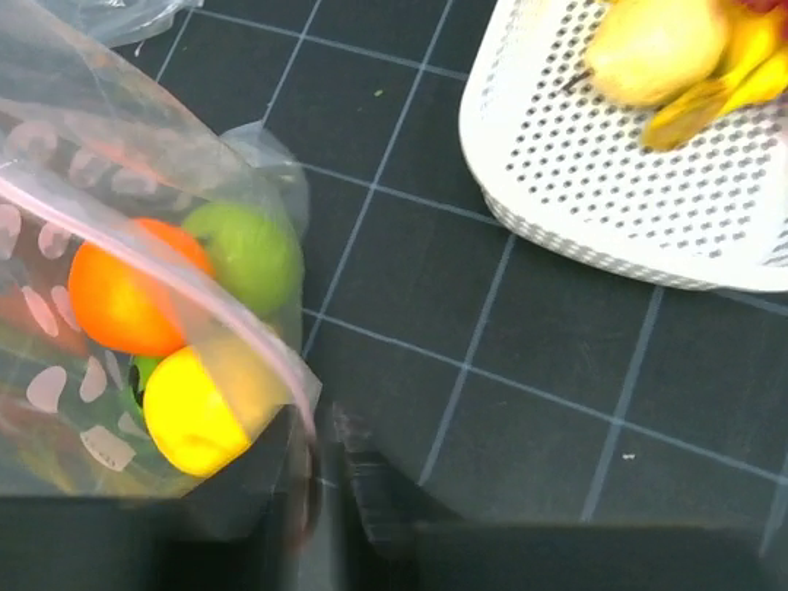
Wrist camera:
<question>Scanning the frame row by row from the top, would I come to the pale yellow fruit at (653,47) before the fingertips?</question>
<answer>Yes.</answer>
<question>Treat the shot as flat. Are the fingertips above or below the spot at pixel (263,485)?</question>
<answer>In the shot, the fingertips are above the spot at pixel (263,485).</answer>
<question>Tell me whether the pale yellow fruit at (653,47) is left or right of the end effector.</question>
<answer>Right, judging by the image.</answer>
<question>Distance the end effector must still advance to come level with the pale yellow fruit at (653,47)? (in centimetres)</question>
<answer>Approx. 29.1 centimeters.</answer>
